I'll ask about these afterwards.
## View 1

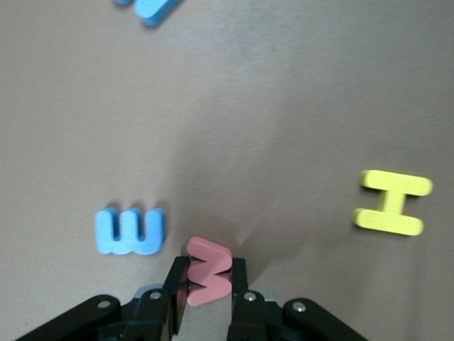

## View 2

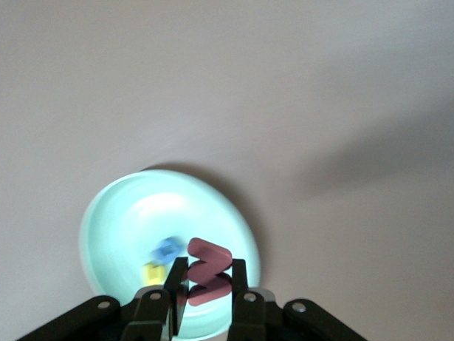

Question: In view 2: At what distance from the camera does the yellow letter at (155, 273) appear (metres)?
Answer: approx. 0.331 m

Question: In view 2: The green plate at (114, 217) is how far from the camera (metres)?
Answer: approx. 0.331 m

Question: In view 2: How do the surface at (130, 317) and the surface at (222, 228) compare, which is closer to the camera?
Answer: the surface at (130, 317)

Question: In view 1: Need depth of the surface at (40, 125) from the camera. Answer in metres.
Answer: approx. 0.161 m

